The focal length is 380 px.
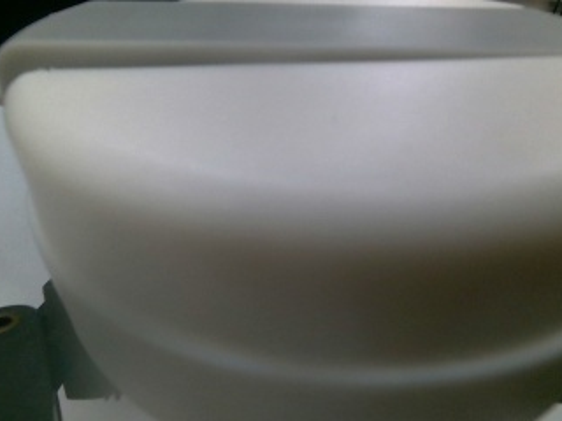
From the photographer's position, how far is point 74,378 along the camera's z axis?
5.8 centimetres

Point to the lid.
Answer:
(315, 218)

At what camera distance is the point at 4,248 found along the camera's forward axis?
0.176m

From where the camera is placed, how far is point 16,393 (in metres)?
0.041

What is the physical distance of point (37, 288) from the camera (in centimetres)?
15.8

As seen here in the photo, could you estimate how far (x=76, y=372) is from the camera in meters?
0.059

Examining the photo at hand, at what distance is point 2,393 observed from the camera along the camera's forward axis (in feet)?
0.134

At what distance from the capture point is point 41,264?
0.554 feet

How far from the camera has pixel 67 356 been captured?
59mm
